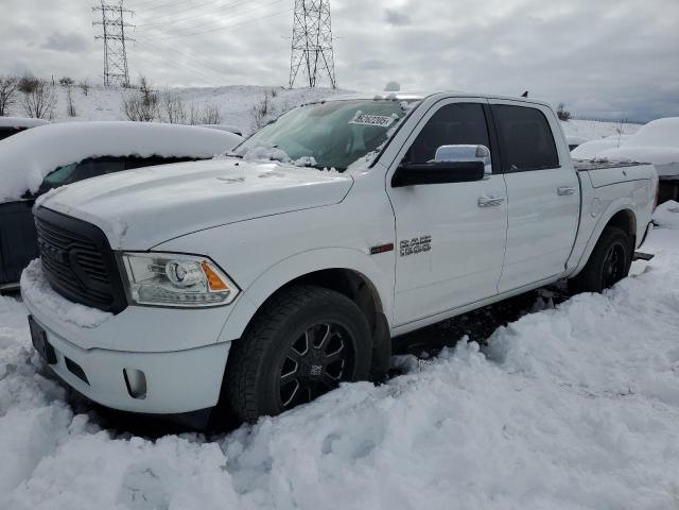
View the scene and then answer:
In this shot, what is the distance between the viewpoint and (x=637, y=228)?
4.69 metres

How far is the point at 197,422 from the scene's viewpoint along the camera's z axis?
215cm

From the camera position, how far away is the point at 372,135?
9.47ft

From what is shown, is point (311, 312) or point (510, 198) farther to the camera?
point (510, 198)

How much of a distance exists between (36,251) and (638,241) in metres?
5.53

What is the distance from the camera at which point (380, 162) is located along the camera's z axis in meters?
2.67

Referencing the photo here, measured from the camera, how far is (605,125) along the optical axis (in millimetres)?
37281

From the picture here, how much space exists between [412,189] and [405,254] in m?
0.36

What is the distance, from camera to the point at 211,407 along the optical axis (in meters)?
2.13

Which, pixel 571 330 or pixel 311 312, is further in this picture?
pixel 571 330

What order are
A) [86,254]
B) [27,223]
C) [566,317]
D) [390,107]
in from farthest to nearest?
[27,223], [566,317], [390,107], [86,254]

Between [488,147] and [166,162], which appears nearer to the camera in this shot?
[488,147]

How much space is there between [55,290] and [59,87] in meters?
30.8

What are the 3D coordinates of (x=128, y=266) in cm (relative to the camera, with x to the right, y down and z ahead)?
(-83, 4, 197)

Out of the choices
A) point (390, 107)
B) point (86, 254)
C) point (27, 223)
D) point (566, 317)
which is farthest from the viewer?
point (27, 223)

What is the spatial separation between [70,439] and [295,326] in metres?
1.04

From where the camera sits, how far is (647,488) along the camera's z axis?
2018mm

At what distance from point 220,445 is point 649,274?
461 centimetres

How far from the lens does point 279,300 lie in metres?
2.27

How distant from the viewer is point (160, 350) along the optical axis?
195cm

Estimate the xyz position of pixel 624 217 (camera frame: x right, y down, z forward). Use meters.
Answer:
(2.65, -0.35, 4.65)

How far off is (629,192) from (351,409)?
3557 mm

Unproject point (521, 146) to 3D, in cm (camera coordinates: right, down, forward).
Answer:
(130, -78, 358)
